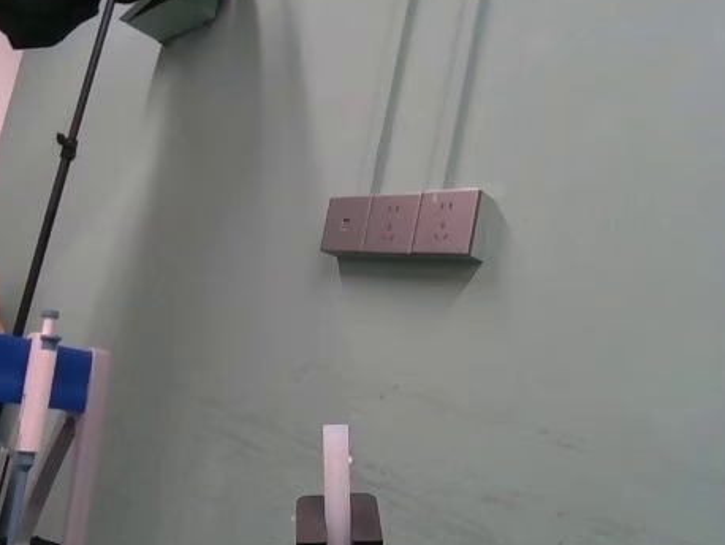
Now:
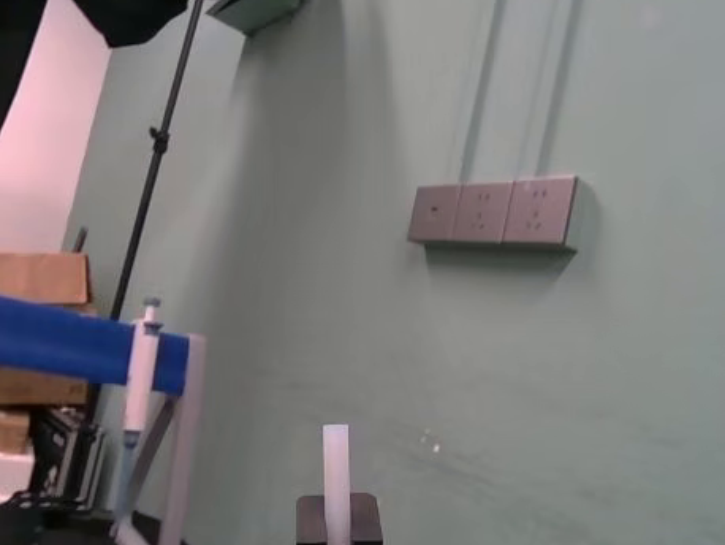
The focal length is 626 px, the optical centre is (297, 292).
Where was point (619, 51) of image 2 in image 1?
[519, 71]
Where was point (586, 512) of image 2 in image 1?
[492, 518]
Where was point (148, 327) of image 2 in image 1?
[45, 340]
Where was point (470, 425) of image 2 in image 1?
[382, 435]
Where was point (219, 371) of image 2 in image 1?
[131, 387]
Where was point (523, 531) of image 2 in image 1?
[433, 539]
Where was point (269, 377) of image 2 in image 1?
[183, 392]
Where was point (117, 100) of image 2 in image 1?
[28, 106]
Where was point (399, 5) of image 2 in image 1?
[313, 19]
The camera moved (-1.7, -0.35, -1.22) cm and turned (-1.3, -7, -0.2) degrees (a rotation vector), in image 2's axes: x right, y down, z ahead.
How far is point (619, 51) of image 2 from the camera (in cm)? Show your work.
Same point in image 1: (519, 71)
Lens distortion: small
With the camera's turn undone = (519, 71) rotated by (1.3, 7, 0.2) degrees = (613, 43)
Parallax in y = 43 - 51 = -8 px, too small to triangulate
Estimated depth ≈ 78.9 cm
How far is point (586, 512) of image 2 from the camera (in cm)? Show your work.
Same point in image 1: (492, 518)
Lens distortion: small
With the camera's turn undone = (492, 518) rotated by (1.3, 7, 0.2) degrees = (577, 513)
Parallax in x = 577 - 586 = -9 px, too small to triangulate
Estimated depth ≈ 69.9 cm
